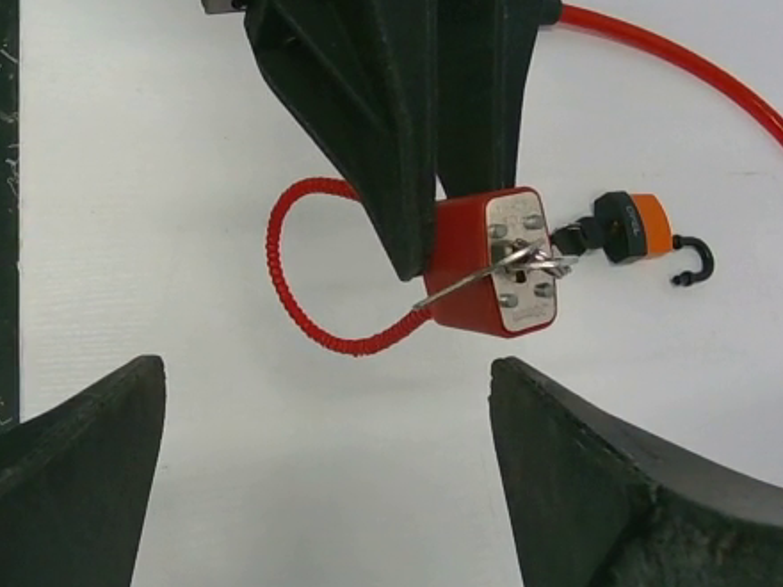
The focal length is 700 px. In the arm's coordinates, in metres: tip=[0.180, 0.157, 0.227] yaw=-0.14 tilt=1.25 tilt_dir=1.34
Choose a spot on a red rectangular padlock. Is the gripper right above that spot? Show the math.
Red rectangular padlock: pixel (479, 228)
Going straight down, the gripper lands at: (217, 480)
Gap right in the picture ≈ 0.031 m
Gap up in the picture ≈ 0.032 m
Picture right, in the arm's axes = (cos(yaw), sin(yaw)) = (cos(-0.14), sin(-0.14)) = (0.990, -0.140)
Picture up, in the arm's axes = (-sin(yaw), cos(yaw)) = (0.140, 0.990)
Move = gap right × picture right + gap up × picture up = 0.031 × (0.990, -0.140) + 0.032 × (0.140, 0.990) = (0.035, 0.027) m
Goal = tip + move = (0.180, 0.157) + (0.035, 0.027) = (0.215, 0.184) m
Length of the move = √(0.035² + 0.027²) = 0.044 m
Lined up (within 0.02 m)? 0.044 ≥ 0.02, so no
